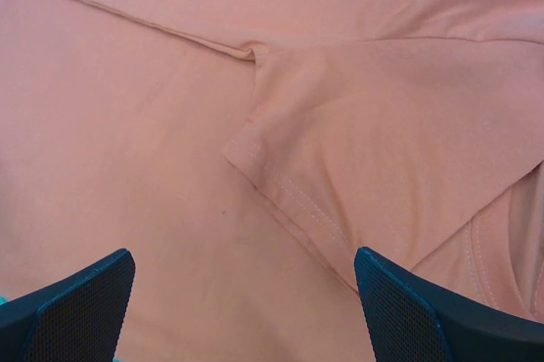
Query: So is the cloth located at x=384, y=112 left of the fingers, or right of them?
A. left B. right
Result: B
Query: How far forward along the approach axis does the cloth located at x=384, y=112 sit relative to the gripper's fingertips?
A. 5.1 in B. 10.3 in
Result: A
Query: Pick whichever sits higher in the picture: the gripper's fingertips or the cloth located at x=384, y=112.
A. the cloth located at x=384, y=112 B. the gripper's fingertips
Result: A
